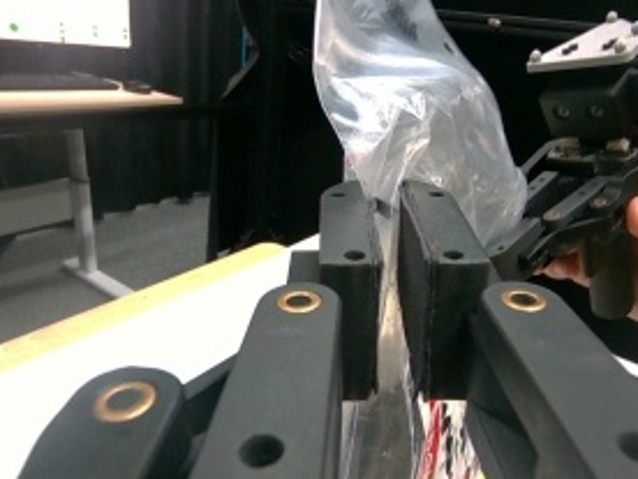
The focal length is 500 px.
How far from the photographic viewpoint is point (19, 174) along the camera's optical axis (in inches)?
82.75

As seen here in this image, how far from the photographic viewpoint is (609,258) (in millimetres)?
277

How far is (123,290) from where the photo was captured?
1894 millimetres

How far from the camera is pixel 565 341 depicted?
6.5cm

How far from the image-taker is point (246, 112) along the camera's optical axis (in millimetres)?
1557

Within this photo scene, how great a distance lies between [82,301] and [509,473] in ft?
6.567

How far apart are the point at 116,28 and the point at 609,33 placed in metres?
1.783

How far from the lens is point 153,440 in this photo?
0.054m

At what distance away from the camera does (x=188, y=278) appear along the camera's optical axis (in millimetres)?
672

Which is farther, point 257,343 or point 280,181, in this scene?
point 280,181

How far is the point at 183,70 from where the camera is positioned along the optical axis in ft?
8.620

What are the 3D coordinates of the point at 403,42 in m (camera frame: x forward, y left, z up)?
(0.149, -0.025, 0.059)

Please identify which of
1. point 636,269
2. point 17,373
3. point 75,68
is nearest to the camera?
point 636,269

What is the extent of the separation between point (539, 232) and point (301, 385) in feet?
0.647

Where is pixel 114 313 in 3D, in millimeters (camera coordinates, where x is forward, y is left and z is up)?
(587, 233, -85)

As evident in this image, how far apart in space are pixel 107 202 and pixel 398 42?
2.621 meters

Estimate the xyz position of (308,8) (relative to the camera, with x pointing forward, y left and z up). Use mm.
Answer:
(1441, 27, 658)

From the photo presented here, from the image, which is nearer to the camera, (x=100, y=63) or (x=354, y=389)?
(x=354, y=389)

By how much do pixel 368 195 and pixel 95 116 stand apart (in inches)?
51.02

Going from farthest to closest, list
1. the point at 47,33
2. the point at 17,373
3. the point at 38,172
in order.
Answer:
the point at 38,172
the point at 47,33
the point at 17,373

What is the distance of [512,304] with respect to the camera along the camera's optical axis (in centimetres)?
7.6

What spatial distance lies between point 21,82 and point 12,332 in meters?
0.771

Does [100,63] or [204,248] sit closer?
[100,63]
